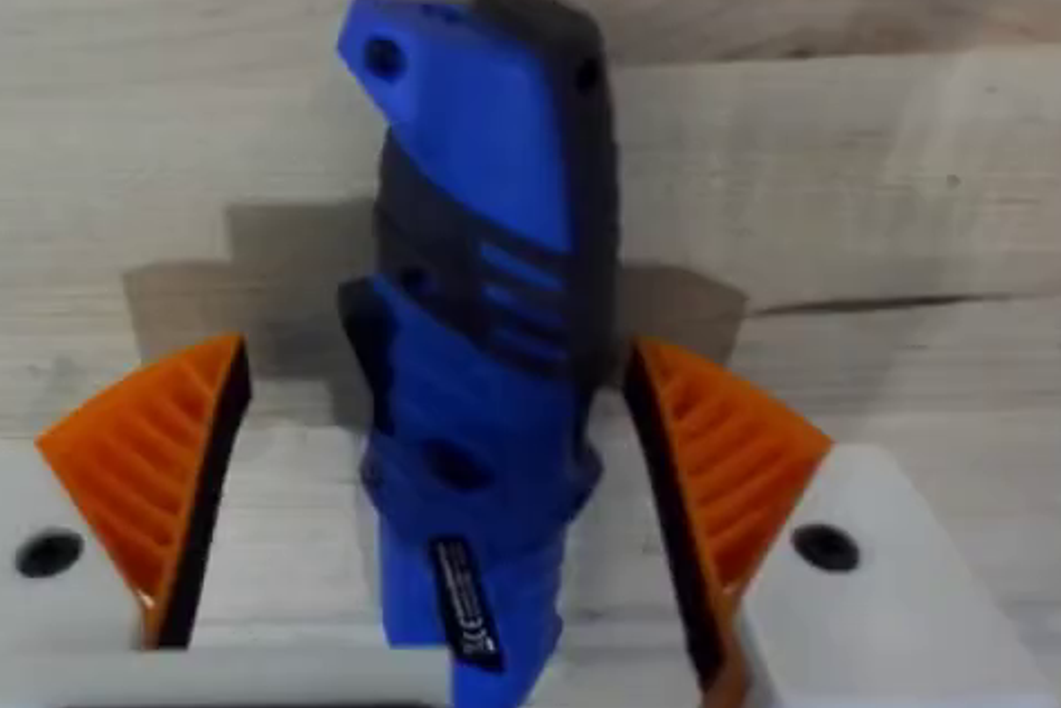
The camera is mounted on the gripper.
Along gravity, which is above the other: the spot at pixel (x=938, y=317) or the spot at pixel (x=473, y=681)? the spot at pixel (x=473, y=681)
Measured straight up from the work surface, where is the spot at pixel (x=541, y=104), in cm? around 3.6 centimetres
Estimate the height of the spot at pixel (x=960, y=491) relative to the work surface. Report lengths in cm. around 0.0 centimetres
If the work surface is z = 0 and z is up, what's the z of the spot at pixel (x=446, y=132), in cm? around 3.5 centimetres
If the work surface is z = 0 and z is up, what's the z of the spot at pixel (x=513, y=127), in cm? around 3.7 centimetres
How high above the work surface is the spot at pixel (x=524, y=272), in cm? around 3.8 centimetres
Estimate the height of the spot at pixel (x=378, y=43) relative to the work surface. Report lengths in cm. around 3.0 centimetres
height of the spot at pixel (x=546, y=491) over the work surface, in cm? around 3.7 centimetres
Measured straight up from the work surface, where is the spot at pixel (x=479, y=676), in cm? around 4.4 centimetres
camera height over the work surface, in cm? around 17.1 centimetres
